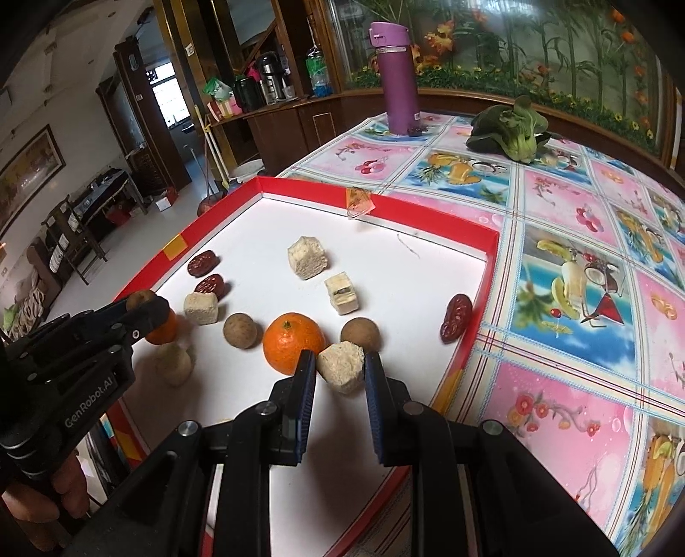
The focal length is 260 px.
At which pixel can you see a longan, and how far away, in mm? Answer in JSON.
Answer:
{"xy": [361, 334], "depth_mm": 131}

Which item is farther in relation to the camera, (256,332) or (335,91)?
(335,91)

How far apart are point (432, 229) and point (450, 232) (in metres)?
0.015

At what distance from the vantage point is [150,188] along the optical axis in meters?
2.968

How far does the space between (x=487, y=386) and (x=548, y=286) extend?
0.097 m

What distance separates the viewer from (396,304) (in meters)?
0.163

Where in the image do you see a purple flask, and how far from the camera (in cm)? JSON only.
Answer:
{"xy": [396, 82], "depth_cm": 32.5}

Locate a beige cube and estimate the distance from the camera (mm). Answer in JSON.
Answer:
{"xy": [341, 374], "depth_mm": 110}

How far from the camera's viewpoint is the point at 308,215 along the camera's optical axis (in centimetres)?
24.3

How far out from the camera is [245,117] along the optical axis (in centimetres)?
127.2

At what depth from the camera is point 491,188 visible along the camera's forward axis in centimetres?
24.0

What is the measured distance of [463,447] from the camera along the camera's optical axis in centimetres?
6.1

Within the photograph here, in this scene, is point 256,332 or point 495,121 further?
point 495,121

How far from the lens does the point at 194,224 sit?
22.8 cm

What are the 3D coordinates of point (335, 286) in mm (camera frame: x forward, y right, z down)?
(149, -2, -2)

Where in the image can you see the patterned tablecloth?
(578, 300)

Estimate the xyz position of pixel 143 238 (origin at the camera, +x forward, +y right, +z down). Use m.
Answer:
(2.131, -2.024, -0.528)

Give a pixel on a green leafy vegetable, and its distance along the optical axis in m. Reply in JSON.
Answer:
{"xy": [512, 129], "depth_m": 0.243}

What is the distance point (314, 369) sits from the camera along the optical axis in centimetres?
10.5

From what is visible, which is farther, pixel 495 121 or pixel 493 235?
pixel 495 121

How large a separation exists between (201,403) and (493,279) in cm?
21.1

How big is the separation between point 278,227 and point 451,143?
0.309 meters
